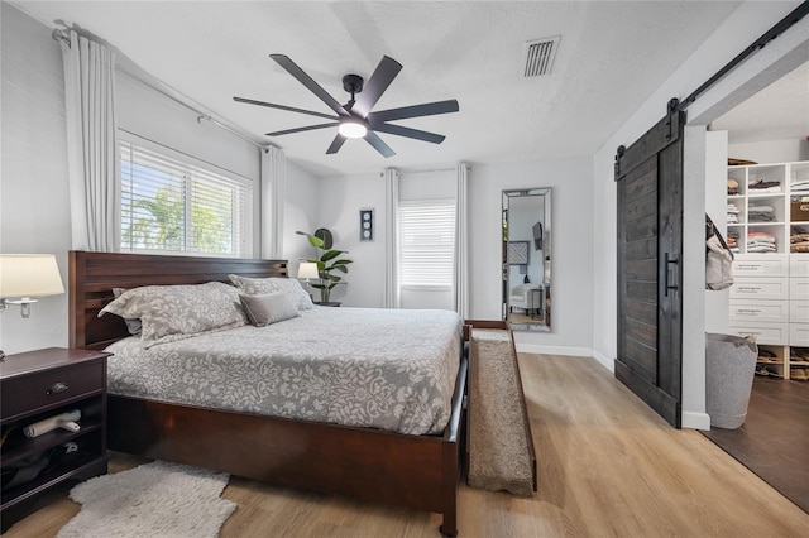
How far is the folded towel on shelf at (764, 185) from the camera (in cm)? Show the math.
Edge pixels: (748, 184), (780, 187)
Actual size: about 36.2 cm
Apparent size = sqrt((780 - 748)^2 + (187 - 184)^2) = 32 px
Focal length: about 320 px
Depth = focal length * actual size / apparent size = 320 * 36.2 / 32 = 362.0 cm
